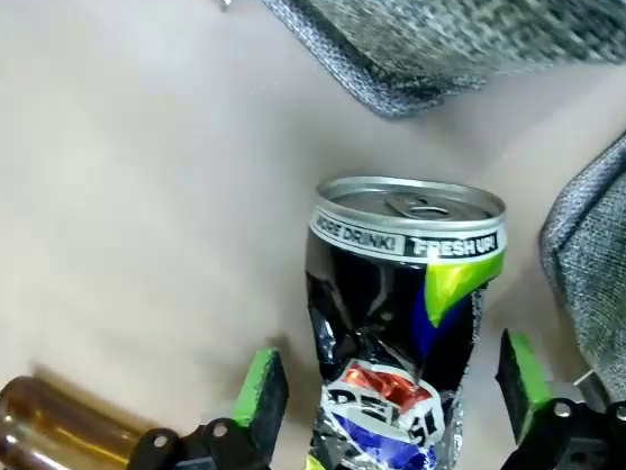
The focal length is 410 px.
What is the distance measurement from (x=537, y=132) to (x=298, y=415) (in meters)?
0.155

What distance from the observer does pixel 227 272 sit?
15.0 centimetres

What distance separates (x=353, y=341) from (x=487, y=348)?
3.35 inches

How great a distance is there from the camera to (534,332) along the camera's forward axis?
154mm

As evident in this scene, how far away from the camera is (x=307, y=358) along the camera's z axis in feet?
0.532

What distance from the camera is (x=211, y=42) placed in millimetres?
122

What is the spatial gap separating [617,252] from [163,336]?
0.173 m

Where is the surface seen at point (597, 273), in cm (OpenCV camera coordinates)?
(9.3, 1.2, 11.1)

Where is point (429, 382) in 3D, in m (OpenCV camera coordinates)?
(0.033, 0.042, 0.107)

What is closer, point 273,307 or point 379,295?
point 379,295

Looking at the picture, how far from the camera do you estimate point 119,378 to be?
0.172m

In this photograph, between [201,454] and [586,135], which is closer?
[201,454]

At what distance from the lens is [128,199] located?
0.142 m

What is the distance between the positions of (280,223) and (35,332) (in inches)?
5.51

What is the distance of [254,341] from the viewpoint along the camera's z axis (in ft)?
0.526

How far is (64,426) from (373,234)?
176 mm

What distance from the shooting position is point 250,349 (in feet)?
0.531

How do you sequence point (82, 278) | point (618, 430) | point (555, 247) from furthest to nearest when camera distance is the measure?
1. point (82, 278)
2. point (555, 247)
3. point (618, 430)

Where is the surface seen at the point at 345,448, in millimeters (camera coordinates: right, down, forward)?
(11, 72, 125)

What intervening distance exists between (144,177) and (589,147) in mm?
165

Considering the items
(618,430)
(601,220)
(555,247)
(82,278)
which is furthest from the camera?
(82,278)

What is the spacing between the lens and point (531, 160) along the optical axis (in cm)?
13.0

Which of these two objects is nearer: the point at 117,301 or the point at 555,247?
the point at 555,247
